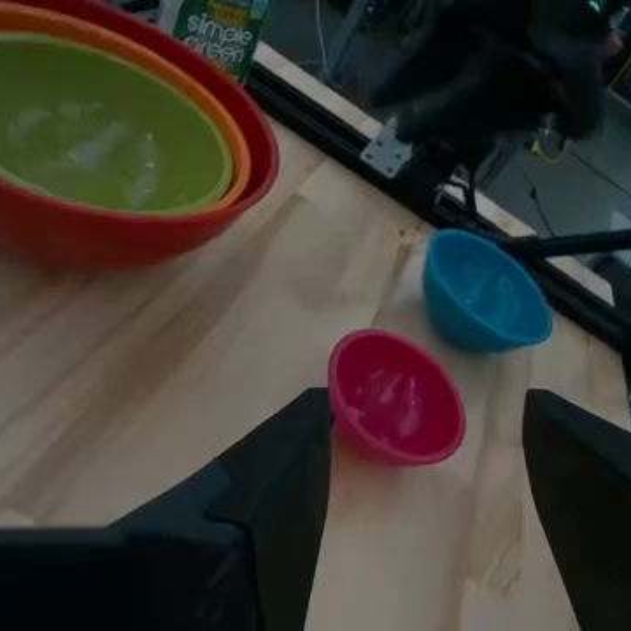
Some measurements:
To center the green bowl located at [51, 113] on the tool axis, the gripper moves 259 millimetres left and 58 millimetres up.
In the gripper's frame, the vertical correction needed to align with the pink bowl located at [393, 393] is 160 millimetres down.
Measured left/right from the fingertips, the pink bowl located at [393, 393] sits 7 millimetres left.
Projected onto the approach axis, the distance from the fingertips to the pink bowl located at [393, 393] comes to 322 millimetres.
